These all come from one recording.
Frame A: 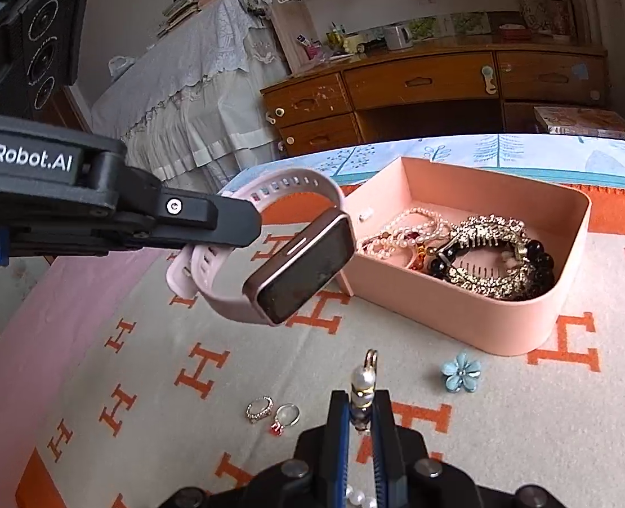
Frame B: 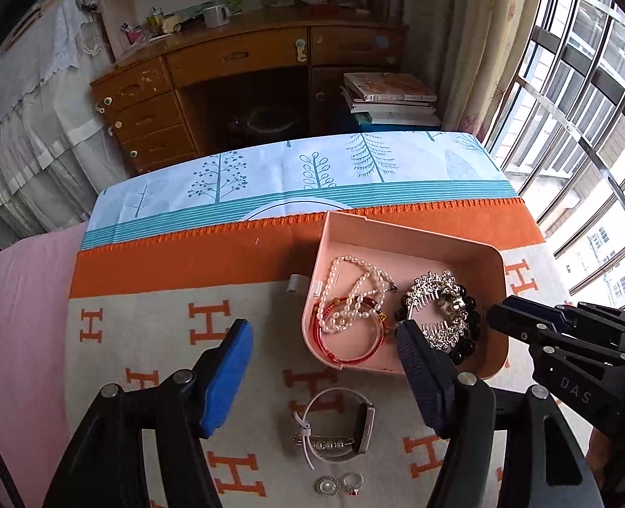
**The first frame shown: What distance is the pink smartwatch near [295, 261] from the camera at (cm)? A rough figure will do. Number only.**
11

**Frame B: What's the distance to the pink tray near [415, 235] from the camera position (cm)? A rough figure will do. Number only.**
23

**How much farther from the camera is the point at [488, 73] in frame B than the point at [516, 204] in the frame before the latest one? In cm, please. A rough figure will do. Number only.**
16

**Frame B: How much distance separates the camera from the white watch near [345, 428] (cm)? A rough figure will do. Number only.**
19

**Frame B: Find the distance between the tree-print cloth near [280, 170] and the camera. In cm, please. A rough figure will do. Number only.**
34

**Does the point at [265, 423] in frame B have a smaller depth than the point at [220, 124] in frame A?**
Yep.

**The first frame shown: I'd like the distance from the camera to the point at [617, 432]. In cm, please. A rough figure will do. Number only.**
10

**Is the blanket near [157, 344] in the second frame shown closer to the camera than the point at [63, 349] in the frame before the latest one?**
Yep.

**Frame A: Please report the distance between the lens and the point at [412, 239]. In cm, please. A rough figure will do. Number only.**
26

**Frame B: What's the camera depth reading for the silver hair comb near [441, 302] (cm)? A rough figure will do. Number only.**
23

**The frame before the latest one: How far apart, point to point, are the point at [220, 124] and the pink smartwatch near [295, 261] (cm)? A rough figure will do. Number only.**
136

